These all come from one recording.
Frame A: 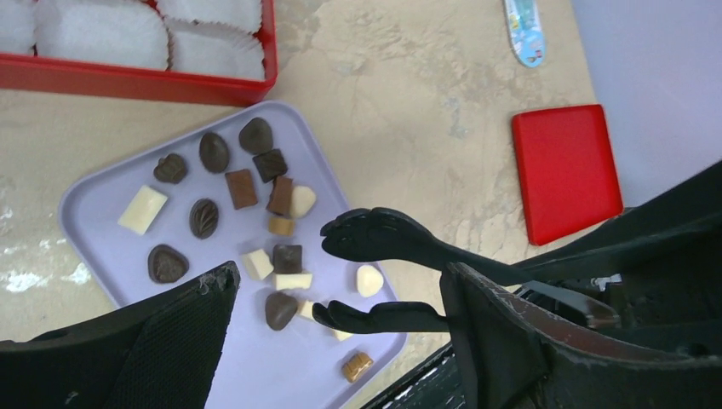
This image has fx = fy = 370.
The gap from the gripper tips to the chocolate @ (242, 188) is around 21.6 centimeters.
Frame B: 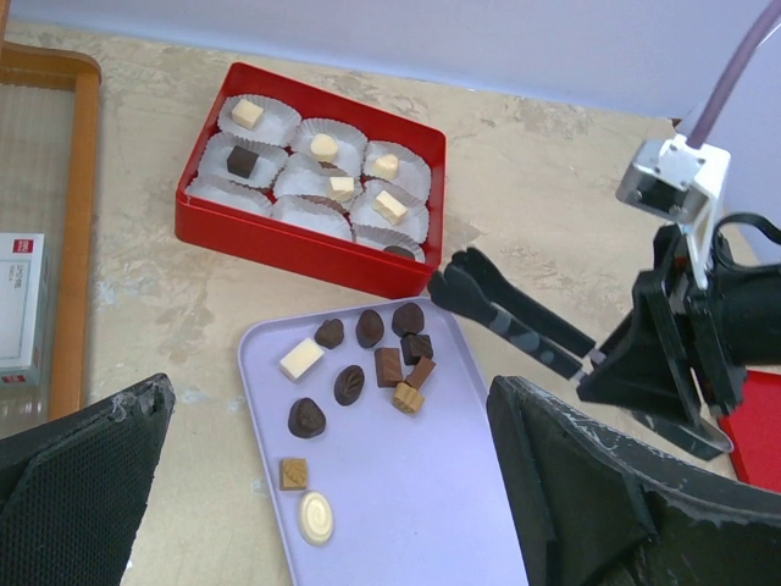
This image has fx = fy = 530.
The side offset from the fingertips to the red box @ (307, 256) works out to 4.9 centimeters to the left.
